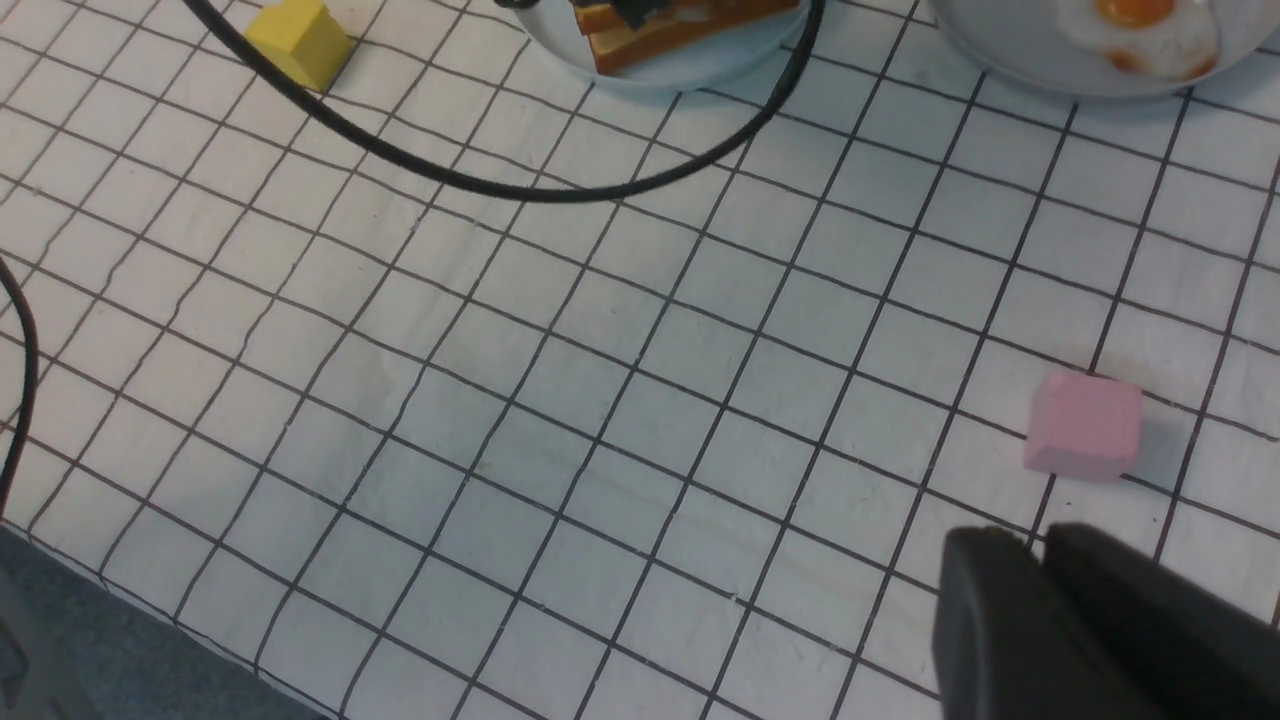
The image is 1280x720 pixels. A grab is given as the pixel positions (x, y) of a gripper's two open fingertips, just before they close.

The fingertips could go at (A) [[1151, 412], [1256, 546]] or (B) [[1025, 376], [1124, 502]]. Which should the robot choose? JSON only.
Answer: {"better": "B", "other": "finger_hits_object"}

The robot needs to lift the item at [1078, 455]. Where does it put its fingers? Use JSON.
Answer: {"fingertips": [[1002, 423], [1145, 450]]}

